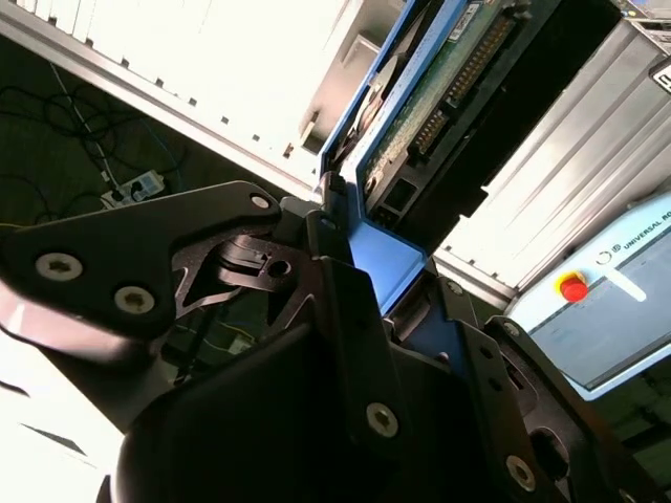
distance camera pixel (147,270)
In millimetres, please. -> 74 mm.
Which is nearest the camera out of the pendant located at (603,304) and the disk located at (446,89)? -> The disk.
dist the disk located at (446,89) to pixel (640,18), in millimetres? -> 380 mm.
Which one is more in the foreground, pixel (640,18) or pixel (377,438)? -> Pixel (377,438).
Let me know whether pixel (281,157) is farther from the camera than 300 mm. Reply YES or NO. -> YES.
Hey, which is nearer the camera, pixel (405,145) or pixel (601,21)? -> Pixel (601,21).
